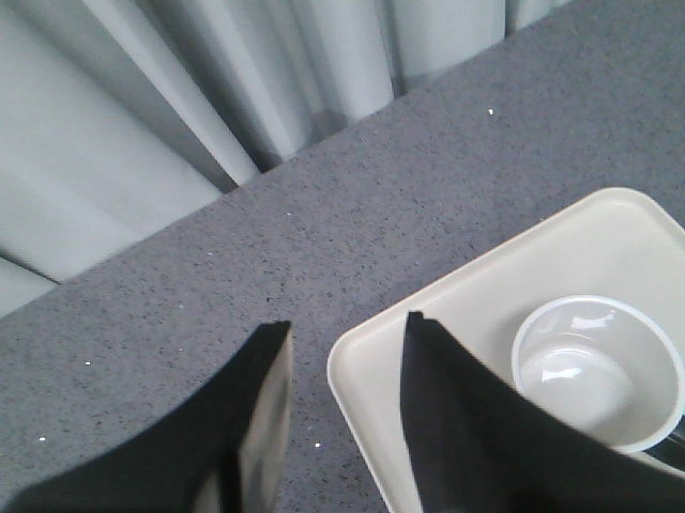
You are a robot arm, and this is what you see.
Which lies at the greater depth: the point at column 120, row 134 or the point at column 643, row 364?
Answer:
The point at column 120, row 134
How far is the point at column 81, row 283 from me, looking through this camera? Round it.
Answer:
Approx. 54 cm
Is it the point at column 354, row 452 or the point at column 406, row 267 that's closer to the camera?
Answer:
The point at column 354, row 452
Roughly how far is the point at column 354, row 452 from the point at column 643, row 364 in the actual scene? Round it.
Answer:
Approx. 21 cm
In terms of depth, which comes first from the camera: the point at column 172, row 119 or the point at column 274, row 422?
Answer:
The point at column 274, row 422
